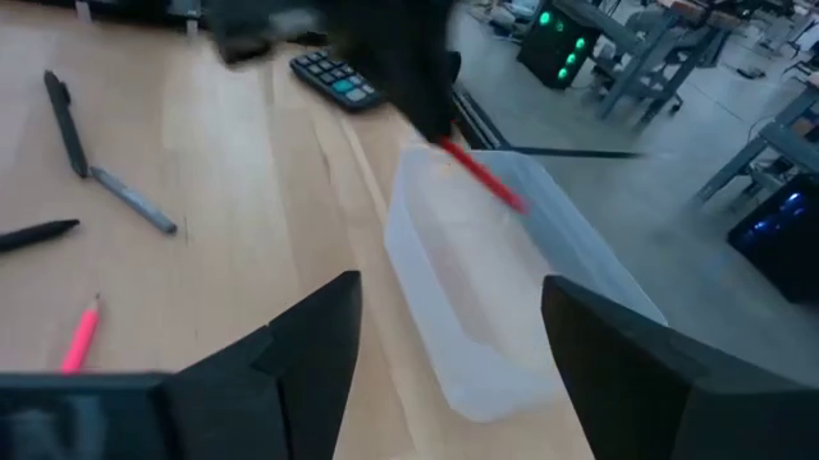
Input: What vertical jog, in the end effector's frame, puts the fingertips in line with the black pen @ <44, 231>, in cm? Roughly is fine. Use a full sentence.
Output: The up/down offset of the black pen @ <44, 231> from the tool axis, in the gripper's frame, is 4 centimeters down.
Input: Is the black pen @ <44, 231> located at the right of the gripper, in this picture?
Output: no
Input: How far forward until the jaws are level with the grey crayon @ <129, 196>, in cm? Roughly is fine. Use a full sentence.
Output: In the pointing direction, the distance still to close between the jaws and the grey crayon @ <129, 196> is 20 centimeters.
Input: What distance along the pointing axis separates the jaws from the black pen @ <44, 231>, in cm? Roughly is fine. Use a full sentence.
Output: The along-axis distance from the fingertips to the black pen @ <44, 231> works out to 15 centimeters.
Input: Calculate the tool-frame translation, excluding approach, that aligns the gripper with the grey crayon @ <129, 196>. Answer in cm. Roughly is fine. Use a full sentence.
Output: To center the grey crayon @ <129, 196> on the tool axis, the gripper moves 22 centimeters left and 3 centimeters down.
